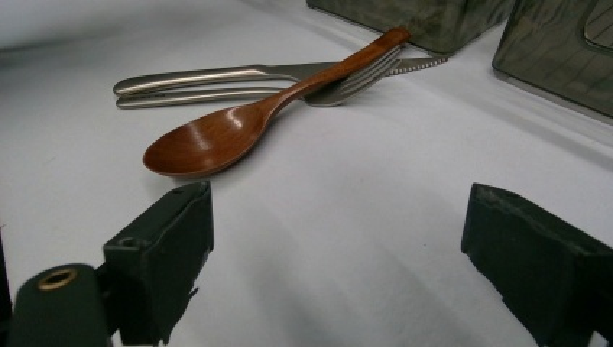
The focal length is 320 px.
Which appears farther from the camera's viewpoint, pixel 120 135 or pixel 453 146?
pixel 120 135

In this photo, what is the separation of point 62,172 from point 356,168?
16.9 centimetres

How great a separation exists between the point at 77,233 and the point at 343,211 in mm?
129

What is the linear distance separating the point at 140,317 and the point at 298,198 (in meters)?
0.09

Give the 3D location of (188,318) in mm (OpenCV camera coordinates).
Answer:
(-44, 55, 118)

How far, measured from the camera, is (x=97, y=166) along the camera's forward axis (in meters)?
0.18

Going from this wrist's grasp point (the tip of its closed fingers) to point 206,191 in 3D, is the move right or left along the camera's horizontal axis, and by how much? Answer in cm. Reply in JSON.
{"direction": "left", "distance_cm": 3.7}

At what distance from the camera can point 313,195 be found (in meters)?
0.15

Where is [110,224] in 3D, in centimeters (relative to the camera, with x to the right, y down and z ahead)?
(-9.5, 2.5, 15.2)

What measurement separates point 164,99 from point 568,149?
23.0 centimetres

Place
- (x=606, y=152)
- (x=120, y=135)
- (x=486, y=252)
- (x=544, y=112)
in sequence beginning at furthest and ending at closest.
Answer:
1. (x=120, y=135)
2. (x=544, y=112)
3. (x=606, y=152)
4. (x=486, y=252)

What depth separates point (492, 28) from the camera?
0.731 feet

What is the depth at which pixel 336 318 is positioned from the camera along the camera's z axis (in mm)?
112

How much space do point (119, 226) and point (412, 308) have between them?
13.6 centimetres

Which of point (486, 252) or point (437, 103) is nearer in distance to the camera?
point (486, 252)

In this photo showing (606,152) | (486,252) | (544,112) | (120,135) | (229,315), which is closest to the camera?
(486,252)

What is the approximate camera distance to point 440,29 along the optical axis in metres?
0.20

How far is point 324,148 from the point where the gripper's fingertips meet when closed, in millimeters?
58

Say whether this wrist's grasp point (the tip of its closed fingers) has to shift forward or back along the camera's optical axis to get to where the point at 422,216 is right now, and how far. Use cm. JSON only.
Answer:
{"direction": "forward", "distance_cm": 2.1}

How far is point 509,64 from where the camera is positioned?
17.8cm

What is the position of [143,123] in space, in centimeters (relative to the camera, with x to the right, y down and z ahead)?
(-10.5, -3.2, 20.2)

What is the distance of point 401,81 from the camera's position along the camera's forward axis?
0.643 ft

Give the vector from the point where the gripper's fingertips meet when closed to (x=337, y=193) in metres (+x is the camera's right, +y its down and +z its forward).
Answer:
(0.006, 0.003, 0.035)

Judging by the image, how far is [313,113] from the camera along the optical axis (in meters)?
0.19

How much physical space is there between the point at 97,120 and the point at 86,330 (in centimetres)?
20.6

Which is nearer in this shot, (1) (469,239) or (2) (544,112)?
(1) (469,239)

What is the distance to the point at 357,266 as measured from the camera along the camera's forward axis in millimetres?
123
